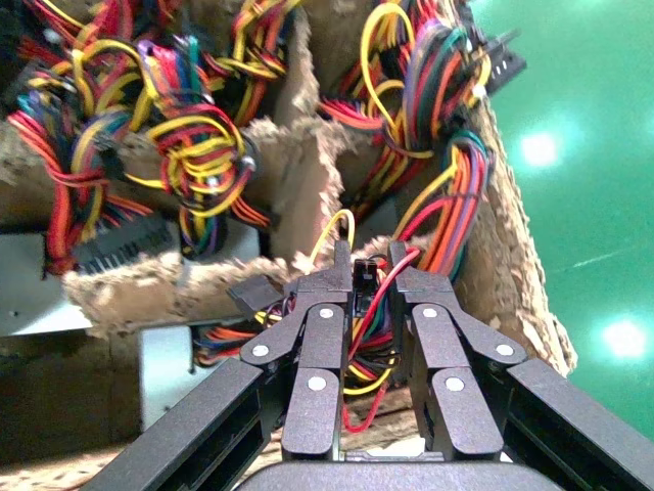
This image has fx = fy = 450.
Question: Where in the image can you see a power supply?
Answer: x=27, y=292

